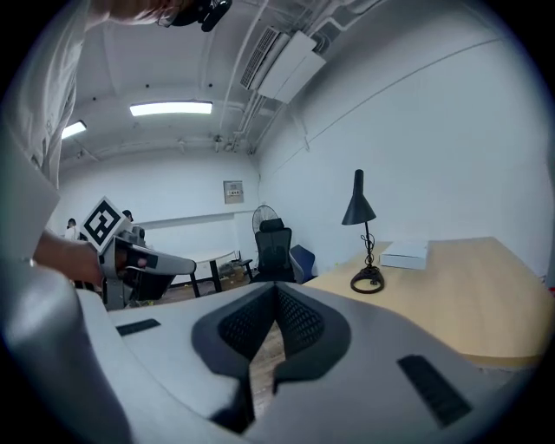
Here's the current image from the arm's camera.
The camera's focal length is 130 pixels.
Prompt: What depth would a depth sensor at the camera report for the point at (322, 246)? Roughly is fine. Write numbers in words.
Response: One hundred seventy-five centimetres.

Prompt: What's the depth to the point at (208, 127)? Roughly is fine. Write numbers in words.
Response: Two hundred twenty-four centimetres.

Prompt: If I'm looking through this camera, how far away is the point at (244, 186)? Roughly is fine. Write numbers in words.
Response: Three hundred thirteen centimetres.

Prompt: Which is farther away in this picture, the point at (165, 230) or the point at (306, 179)?
Response: The point at (165, 230).

Prompt: Of the point at (379, 123) and the point at (190, 284), which sits deeper in the scene?
Response: The point at (190, 284).

Prompt: I'd like to know the distance between the point at (190, 284) and the point at (322, 246). Roughly is fine. Write numbers in words.
Response: Two hundred ninety-five centimetres.

